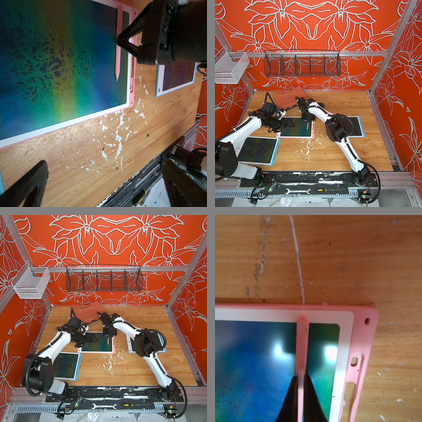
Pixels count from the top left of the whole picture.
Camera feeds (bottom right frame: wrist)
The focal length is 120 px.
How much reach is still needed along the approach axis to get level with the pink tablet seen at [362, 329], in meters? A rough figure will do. 0.01
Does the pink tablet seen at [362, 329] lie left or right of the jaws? right
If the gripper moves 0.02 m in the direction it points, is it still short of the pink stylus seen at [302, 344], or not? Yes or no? No.
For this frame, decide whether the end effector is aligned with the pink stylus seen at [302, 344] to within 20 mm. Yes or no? No.
